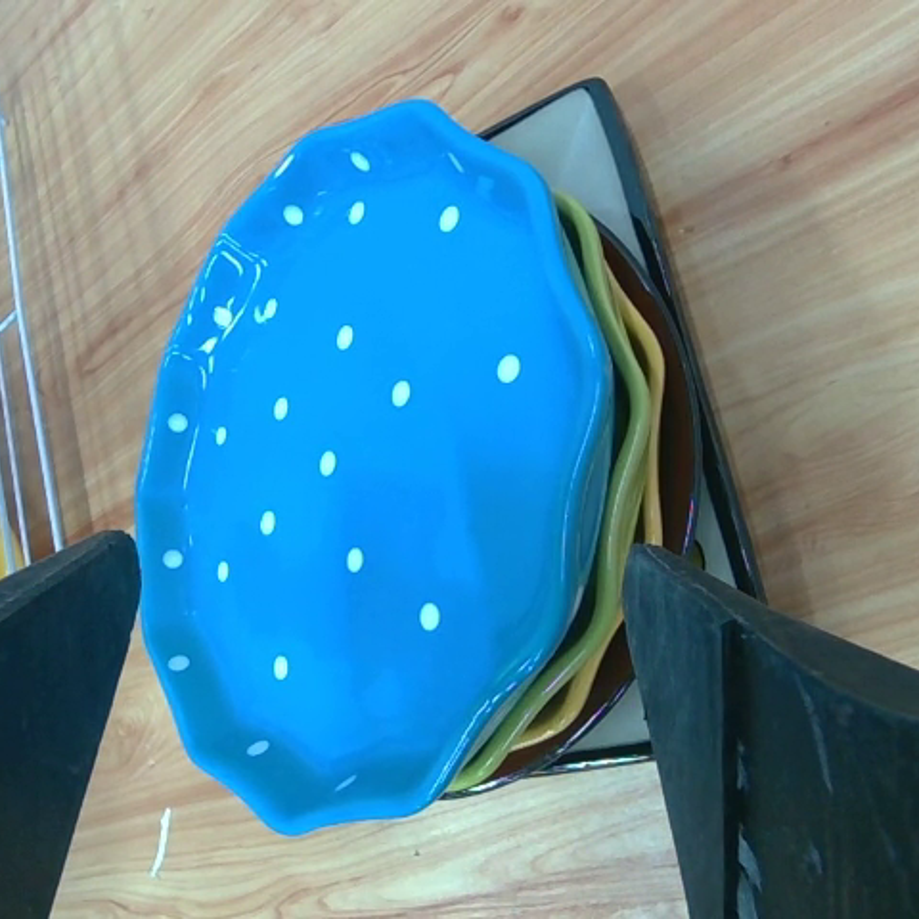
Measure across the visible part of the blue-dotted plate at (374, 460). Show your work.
Physical size ≈ 18.1 cm
Edge pixels: (304, 831), (444, 113)
Size in pixels = √((444 − 304)² + (831 − 113)²) = 732 px
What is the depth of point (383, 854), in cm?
30.2
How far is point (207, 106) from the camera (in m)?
0.416
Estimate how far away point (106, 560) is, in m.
0.135
